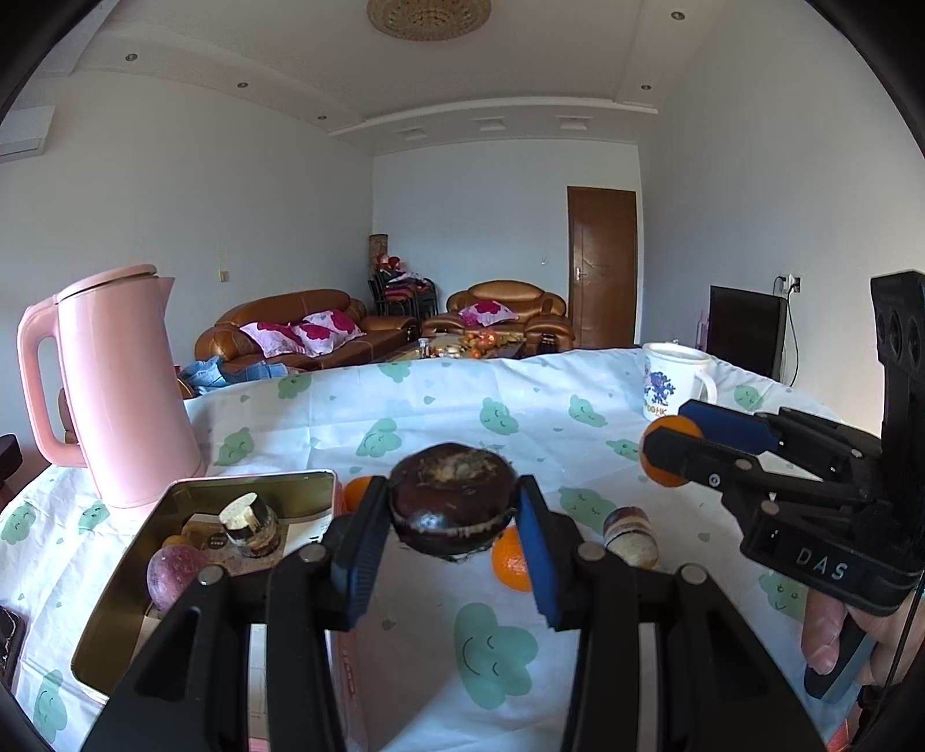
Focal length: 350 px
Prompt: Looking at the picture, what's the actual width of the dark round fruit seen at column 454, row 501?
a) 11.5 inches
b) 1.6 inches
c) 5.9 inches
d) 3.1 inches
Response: b)

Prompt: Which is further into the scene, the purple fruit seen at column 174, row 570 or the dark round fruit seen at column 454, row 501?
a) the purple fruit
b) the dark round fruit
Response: a)

